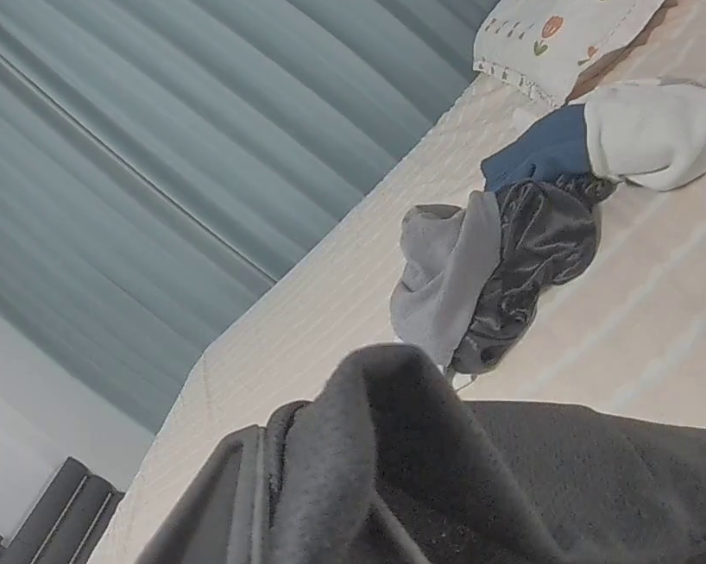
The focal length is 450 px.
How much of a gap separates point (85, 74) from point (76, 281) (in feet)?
3.84

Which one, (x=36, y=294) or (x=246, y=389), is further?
(x=36, y=294)

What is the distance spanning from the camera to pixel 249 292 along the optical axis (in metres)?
2.11

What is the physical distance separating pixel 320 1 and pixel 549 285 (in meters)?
1.36

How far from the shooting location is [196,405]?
4.596ft

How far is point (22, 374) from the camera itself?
2.36 metres

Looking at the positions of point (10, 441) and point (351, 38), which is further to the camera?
point (10, 441)

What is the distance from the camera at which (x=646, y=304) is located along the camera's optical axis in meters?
0.39

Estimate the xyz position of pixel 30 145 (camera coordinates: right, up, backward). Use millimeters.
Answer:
(-1559, 624, -1747)

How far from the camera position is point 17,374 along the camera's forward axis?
7.653ft

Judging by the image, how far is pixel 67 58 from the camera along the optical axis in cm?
151.1

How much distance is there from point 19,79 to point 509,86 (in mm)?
2054

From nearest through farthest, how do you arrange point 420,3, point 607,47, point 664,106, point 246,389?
point 664,106 → point 607,47 → point 246,389 → point 420,3

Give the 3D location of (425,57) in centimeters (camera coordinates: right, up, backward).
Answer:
(28.4, 79.3, -149.9)

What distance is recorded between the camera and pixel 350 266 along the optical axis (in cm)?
114.1

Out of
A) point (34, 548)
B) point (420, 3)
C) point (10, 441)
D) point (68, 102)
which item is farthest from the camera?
point (10, 441)

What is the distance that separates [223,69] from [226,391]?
1.18m

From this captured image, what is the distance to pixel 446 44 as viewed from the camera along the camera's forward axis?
4.826 feet

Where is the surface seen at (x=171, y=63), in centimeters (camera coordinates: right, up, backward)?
(-70.4, 85.4, -152.8)

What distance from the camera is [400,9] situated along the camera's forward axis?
1410mm

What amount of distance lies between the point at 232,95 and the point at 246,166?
0.30m

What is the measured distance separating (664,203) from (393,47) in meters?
1.30

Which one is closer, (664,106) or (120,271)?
(664,106)
